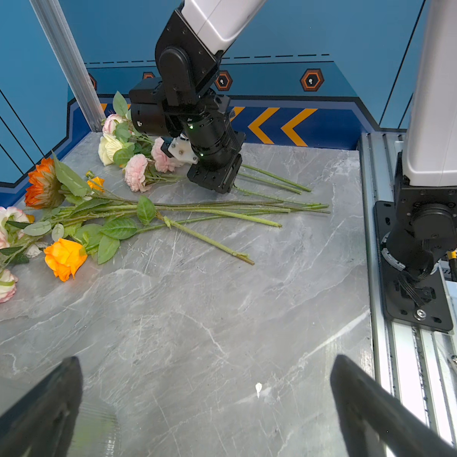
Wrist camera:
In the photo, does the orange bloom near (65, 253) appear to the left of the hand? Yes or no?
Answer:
yes
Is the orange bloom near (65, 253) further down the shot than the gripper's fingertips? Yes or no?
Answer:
no
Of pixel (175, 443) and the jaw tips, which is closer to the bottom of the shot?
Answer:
pixel (175, 443)
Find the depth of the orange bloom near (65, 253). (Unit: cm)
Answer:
~41.3 centimeters
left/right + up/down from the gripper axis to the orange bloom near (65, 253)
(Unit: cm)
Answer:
left: 22.4 centimeters, down: 13.7 centimeters
